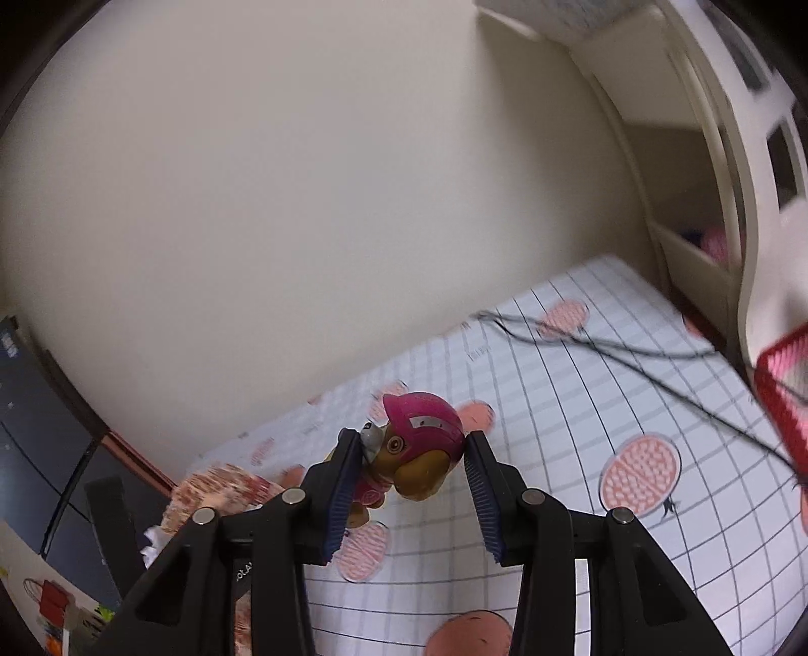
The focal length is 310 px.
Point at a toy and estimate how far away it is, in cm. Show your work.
Pixel: (410, 454)
Endpoints: (364, 456), (451, 468)
Span in pixels = sqrt((451 - 364)**2 + (468 - 456)**2) = 88 px
True span ~ 3.1 cm
Depth = focal length * true span / span in pixels = 310 * 3.1 / 88 = 10.9 cm
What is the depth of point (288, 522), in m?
0.062
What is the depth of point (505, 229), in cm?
39.9
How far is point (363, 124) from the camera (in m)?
0.333
